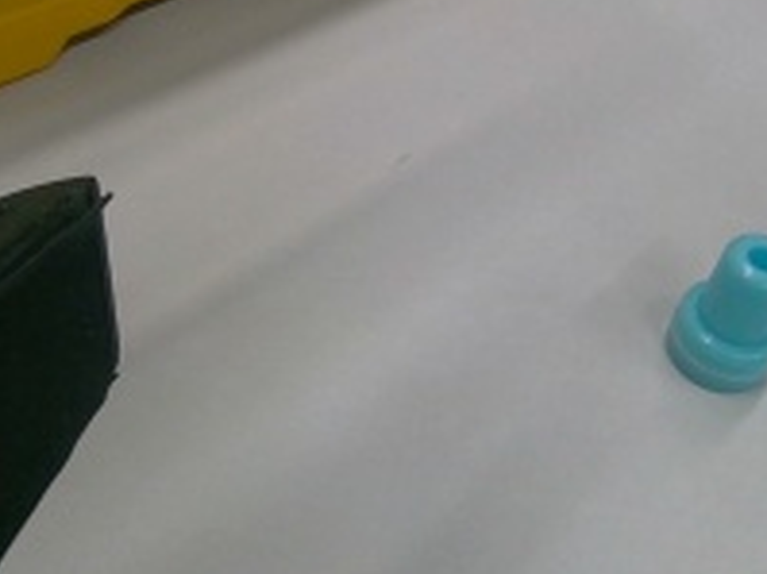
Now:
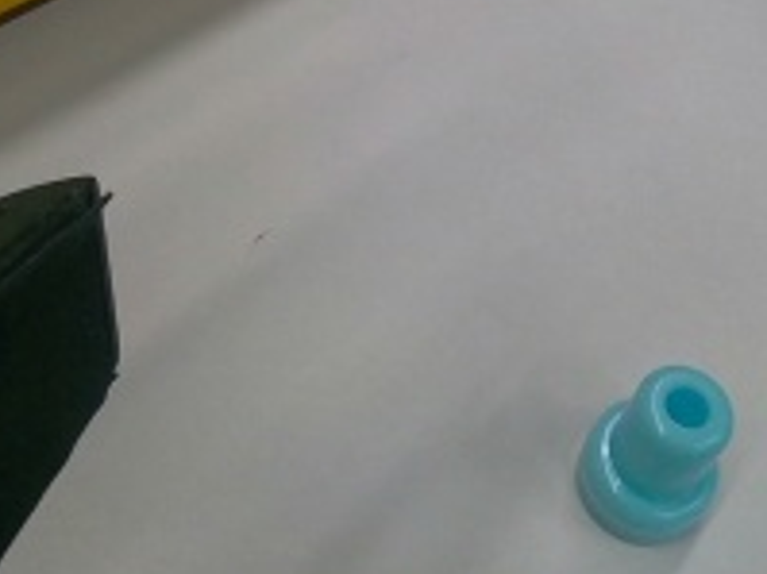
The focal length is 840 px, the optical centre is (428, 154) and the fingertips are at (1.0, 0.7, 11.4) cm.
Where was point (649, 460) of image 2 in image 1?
[733, 303]
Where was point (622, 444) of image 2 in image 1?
[710, 296]
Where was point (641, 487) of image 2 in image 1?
[724, 335]
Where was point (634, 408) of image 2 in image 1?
[721, 262]
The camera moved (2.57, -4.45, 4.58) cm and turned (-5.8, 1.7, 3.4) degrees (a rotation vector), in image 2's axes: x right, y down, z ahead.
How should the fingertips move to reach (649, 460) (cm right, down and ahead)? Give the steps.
Same point in image 1: (733, 303)
Lens distortion: small
Without the rotation = (733, 303) rotated by (5.8, -1.7, -3.4) degrees = (707, 198)
Disparity in y = 198 - 460 = -262 px
Pixels from centre = 198 - 154 = 44 px
Depth = (focal length * move down - pixels from centre * move ahead) / disparity = (840 * (-4.45) - 44 * 4.58) / (-262) = (-3738 - 201.52) / (-262) = -3939.52 / (-262) = 15.0 cm
Right of the camera = (x - centre x) * depth / focal length = (649 - 428) * 15.0 / 840 = 3.9 cm
Down from the camera = (y - centre y) * depth / focal length = (460 - 154) * 15.0 / 840 = 5.5 cm
From the fingertips = (right, down, depth) - fingertips = (3.9, 5.5, 15.0) - (1.0, 0.7, 11.4) = (2.9, 4.8, 3.6) cm
If I closed now, would that point be between the fingertips? no
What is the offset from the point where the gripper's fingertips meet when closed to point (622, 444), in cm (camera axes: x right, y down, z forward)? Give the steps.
Same point in image 1: (710, 296)
Lens distortion: small
Without the rotation = (710, 296) rotated by (5.8, -1.7, -3.4) degrees = (685, 193)
Disparity in y = 193 - 444 = -251 px
Pixels from centre = 193 - 154 = 39 px
Depth = (focal length * move down - pixels from centre * move ahead) / disparity = (840 * (-4.45) - 39 * 4.58) / (-251) = (-3738 - 178.62) / (-251) = -3916.62 / (-251) = 15.6 cm
Right of the camera = (x - centre x) * depth / focal length = (622 - 428) * 15.6 / 840 = 3.6 cm
Down from the camera = (y - centre y) * depth / focal length = (444 - 154) * 15.6 / 840 = 5.4 cm
From the fingertips = (right, down, depth) - fingertips = (3.6, 5.4, 15.6) - (1.0, 0.7, 11.4) = (2.6, 4.7, 4.2) cm
If I closed now, would that point be between the fingertips? no
